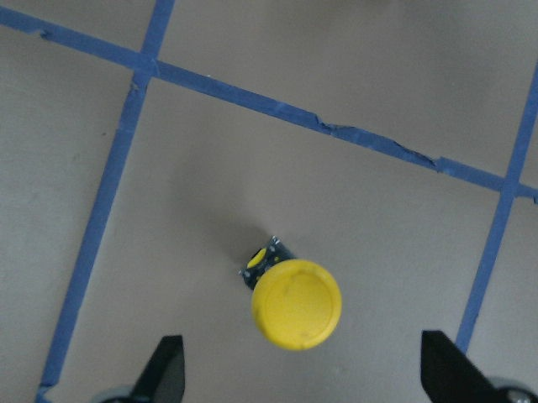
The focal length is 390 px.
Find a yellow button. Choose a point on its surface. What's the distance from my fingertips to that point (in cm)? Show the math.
Where the fingertips would meet: at (299, 343), depth ≈ 16.0 cm
Yellow button: at (296, 297), depth ≈ 16.7 cm
Ahead = object depth - fingertip depth = 16.7 - 16.0 = 0.7 cm
Right of the fingertips ≈ -0.1 cm
Down from the fingertips ≈ -1.7 cm
Straight-line distance = sqrt(ahead^2 + right^2 + down^2) = sqrt(0.7^2 + (-0.1)^2 + (-1.7)^2) = 1.8 cm
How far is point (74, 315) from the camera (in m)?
0.23
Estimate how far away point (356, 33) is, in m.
0.23
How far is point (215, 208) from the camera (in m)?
0.23
